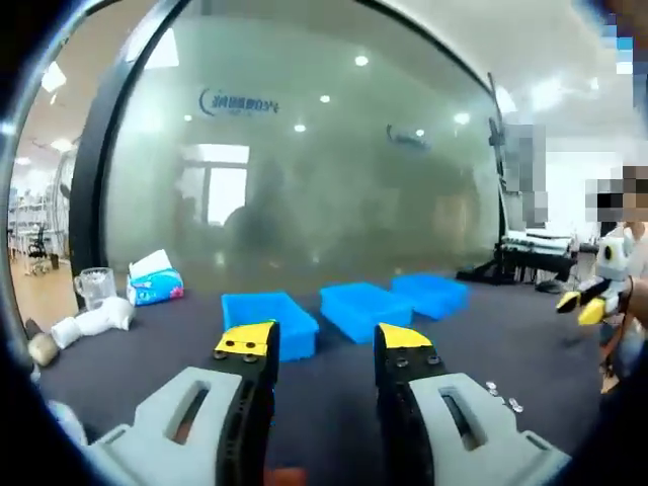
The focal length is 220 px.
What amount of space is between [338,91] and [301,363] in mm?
761

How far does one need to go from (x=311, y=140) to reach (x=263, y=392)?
24.74 inches

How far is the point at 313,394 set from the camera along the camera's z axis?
0.598ft

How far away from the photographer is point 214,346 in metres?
0.249

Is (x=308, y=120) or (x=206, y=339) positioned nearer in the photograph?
(x=206, y=339)

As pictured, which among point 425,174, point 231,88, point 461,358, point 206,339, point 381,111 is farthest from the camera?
point 425,174

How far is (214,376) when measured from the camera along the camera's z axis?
0.055m

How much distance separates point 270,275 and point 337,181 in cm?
33.6

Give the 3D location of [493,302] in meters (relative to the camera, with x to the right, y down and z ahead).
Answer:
(0.415, 0.172, 0.412)

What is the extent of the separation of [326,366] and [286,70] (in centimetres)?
77.2

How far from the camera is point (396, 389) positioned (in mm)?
54

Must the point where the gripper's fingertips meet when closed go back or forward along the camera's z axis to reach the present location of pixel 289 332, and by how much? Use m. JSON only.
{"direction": "forward", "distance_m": 0.118}

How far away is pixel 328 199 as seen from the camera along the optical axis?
0.627 m

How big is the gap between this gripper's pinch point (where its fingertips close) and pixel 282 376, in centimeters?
15.6

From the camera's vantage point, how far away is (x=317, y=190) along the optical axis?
0.609m

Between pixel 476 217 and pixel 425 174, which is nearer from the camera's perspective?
pixel 425 174

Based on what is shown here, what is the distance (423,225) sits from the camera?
2.657 ft

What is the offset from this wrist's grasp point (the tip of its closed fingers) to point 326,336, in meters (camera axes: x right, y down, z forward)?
(-0.005, 0.115, 0.198)

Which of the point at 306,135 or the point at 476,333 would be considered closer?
the point at 476,333

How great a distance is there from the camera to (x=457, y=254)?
93.4 centimetres

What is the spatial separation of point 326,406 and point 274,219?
0.475m

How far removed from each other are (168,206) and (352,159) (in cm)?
56.0

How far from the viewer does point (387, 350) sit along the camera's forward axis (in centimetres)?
7.8

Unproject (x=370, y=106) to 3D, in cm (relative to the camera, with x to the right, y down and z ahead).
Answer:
(14.2, -46.6, 67.5)

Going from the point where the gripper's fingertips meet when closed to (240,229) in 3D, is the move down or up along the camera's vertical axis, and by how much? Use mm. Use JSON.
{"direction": "up", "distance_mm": 65}

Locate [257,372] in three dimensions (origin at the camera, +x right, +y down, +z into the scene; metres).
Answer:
(-0.027, 0.050, 0.064)

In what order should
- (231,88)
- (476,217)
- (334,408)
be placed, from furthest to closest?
(476,217) → (231,88) → (334,408)
